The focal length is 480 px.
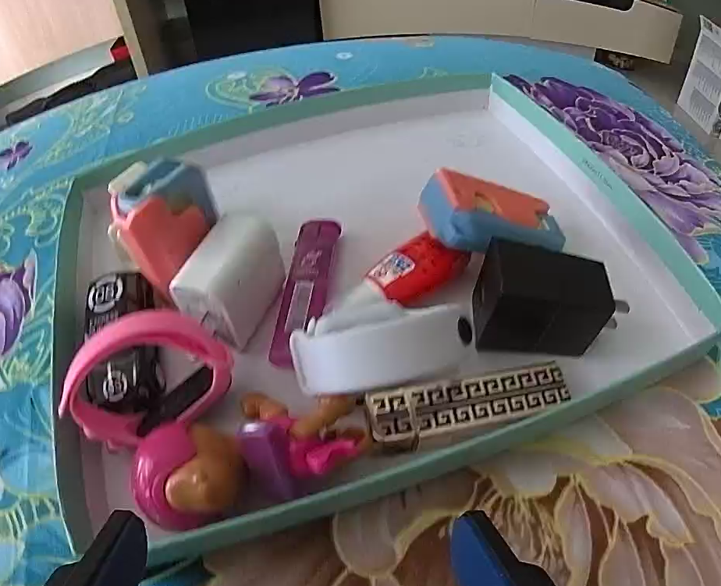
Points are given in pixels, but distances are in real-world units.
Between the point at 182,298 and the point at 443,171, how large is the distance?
0.121 m

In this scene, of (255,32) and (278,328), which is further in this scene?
(255,32)

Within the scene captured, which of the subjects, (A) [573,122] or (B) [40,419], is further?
(A) [573,122]

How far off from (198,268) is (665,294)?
22.6 cm

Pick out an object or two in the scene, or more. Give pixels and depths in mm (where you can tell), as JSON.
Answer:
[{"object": "white watch band", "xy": [376, 343]}, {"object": "patterned buckle", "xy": [462, 402], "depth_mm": 167}, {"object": "black toy car", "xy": [126, 378], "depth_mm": 170}, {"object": "purple stick", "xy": [306, 293], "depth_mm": 204}, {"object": "white charger", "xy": [232, 281], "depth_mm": 175}, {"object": "doll", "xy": [212, 472], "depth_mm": 128}]

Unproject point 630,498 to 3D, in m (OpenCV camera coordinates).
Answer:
(0.109, 0.072, 0.153)

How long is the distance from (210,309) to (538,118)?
0.777 ft

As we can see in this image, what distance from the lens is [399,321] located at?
5.74 inches

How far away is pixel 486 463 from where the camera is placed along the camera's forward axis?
16.7 cm

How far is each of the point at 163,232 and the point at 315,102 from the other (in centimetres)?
15.5

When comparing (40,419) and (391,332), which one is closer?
(391,332)

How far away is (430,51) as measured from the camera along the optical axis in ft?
1.267

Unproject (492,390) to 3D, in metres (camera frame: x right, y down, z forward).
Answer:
(0.049, 0.034, 0.169)

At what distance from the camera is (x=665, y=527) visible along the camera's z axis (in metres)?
0.144

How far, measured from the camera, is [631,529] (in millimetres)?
145

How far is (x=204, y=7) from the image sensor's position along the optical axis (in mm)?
1028

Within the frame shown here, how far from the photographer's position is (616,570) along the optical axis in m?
0.135

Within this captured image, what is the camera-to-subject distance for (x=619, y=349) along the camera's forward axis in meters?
0.198
